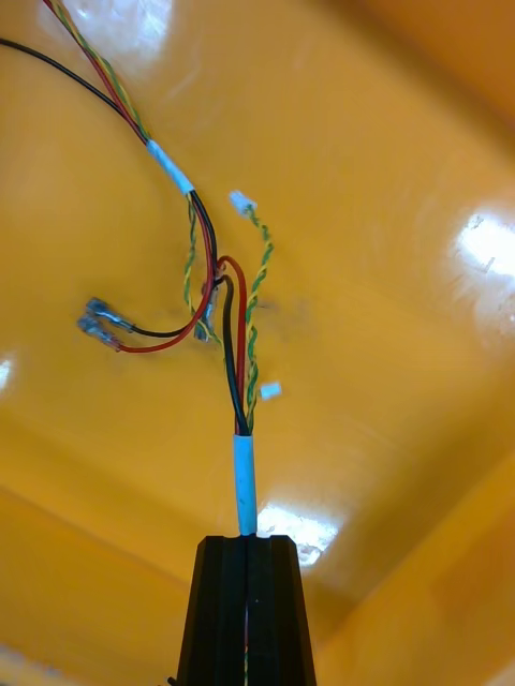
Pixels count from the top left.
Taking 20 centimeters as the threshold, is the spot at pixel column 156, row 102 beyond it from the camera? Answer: Nope.
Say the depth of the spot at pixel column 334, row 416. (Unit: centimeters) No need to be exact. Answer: 20 centimeters.
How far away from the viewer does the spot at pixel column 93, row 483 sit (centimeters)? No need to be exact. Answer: 21 centimeters.
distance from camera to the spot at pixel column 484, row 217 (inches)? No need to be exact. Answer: 7 inches.
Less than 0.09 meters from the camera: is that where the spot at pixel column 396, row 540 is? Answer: Nope.
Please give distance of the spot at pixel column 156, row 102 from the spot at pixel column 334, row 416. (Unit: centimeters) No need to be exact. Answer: 15 centimeters.
